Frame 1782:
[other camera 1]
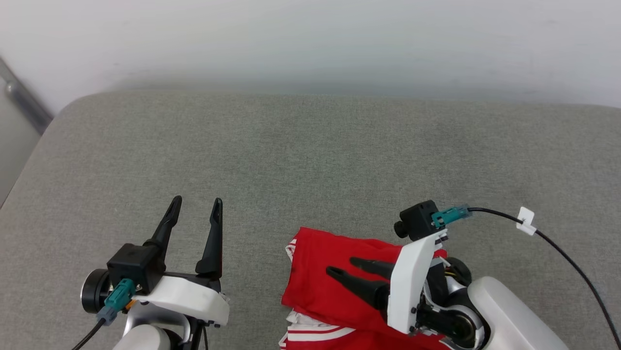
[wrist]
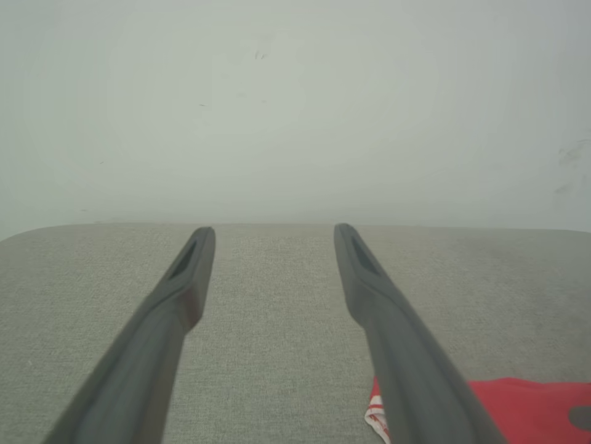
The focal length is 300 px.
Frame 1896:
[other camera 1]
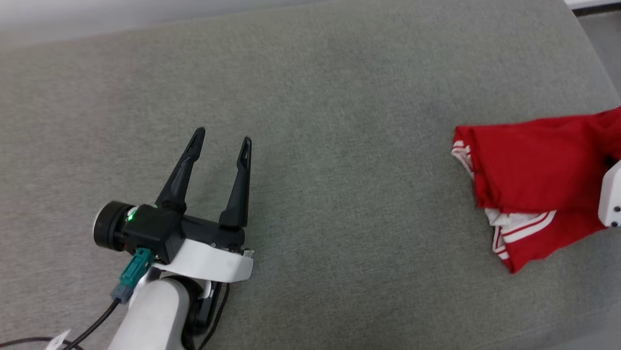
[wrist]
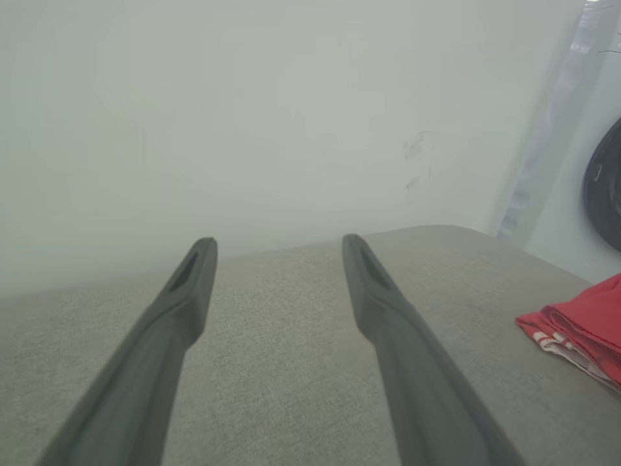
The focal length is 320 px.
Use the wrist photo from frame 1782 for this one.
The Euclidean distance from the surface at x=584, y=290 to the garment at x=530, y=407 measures 249 millimeters.
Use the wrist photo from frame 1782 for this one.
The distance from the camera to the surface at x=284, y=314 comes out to 318 millimeters.
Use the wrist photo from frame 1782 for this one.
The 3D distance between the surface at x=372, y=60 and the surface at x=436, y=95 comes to 153 millimeters.
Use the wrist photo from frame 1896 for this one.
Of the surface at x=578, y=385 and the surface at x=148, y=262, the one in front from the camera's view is the surface at x=578, y=385.
